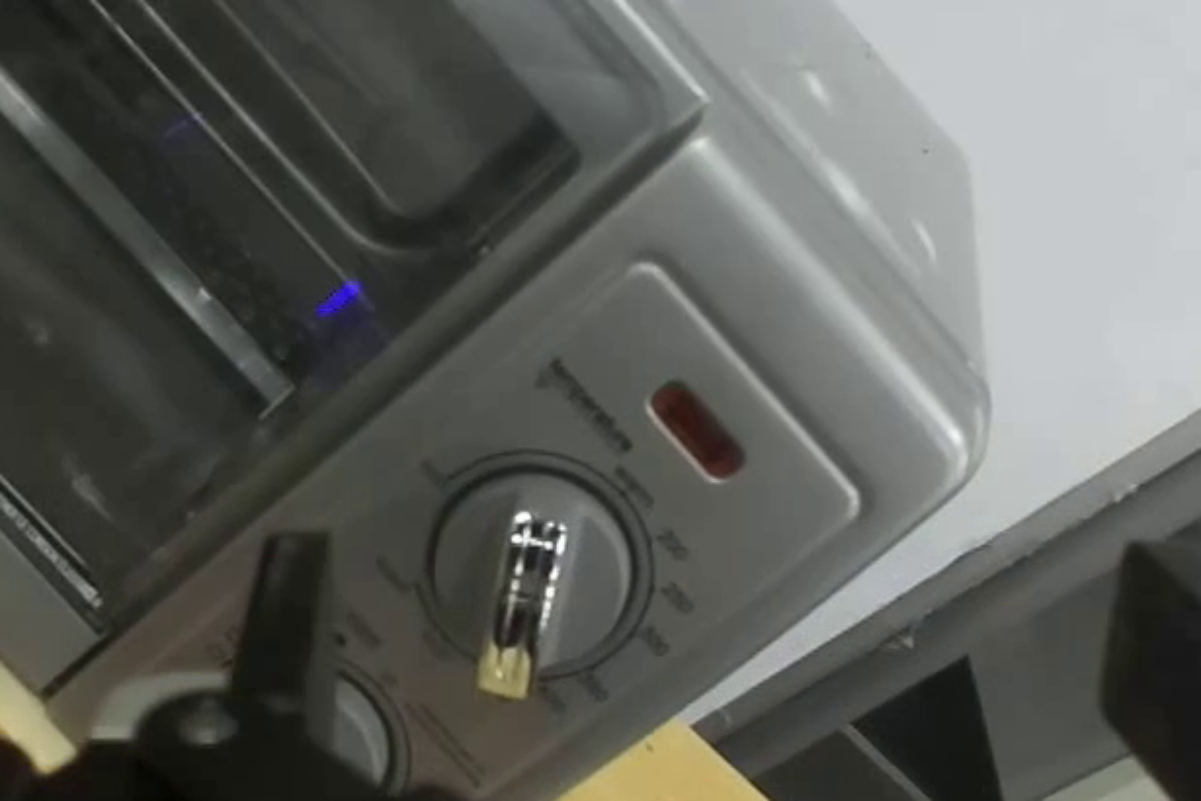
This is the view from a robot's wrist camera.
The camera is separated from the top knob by 0.246 m.
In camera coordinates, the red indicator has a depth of 0.251 m.
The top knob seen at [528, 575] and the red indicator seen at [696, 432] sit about 0.039 m from each other.
